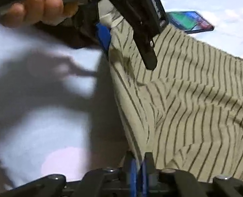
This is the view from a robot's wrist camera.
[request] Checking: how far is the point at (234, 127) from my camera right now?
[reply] 0.327 metres
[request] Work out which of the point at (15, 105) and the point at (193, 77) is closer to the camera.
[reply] the point at (15, 105)
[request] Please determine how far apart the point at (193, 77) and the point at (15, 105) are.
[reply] 0.271 metres
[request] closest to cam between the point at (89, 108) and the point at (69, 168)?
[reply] the point at (69, 168)
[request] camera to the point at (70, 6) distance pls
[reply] 0.221 metres
